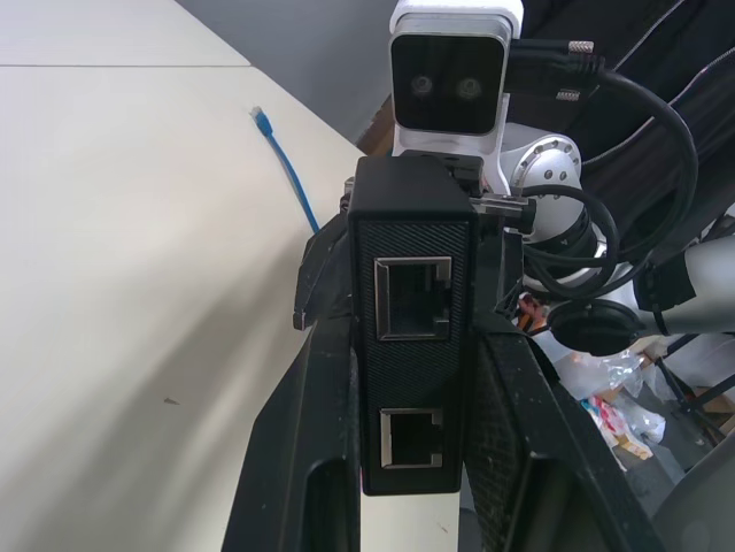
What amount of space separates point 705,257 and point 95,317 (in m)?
0.368

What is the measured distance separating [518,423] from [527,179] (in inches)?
9.41

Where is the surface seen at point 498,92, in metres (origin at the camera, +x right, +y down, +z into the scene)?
(0.043, -0.061, 0.147)

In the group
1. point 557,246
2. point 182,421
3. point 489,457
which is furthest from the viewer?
point 557,246

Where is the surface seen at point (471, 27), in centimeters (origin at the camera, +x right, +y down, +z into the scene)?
(3.1, -7.6, 13.6)

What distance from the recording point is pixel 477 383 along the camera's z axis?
3.07 inches

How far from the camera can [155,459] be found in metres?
0.168

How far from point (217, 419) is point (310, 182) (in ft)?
0.930

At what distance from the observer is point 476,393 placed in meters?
0.079

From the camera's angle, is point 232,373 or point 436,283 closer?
point 436,283

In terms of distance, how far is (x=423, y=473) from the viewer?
86 mm

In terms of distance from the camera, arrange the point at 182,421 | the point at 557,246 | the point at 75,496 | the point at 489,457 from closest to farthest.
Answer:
1. the point at 489,457
2. the point at 75,496
3. the point at 182,421
4. the point at 557,246

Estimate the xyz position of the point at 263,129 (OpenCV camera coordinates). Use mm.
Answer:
(-104, -149, 452)

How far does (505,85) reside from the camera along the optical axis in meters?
0.150

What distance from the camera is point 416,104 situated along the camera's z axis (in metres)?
0.160

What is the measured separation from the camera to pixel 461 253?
0.077 m

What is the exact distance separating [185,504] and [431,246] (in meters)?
0.146

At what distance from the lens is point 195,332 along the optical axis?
0.222m

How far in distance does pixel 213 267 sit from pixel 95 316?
7.9cm

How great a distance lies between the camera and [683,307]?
1.016 ft

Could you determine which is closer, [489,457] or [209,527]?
[489,457]

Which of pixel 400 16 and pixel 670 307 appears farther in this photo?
pixel 670 307

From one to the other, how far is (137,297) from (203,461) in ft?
0.282
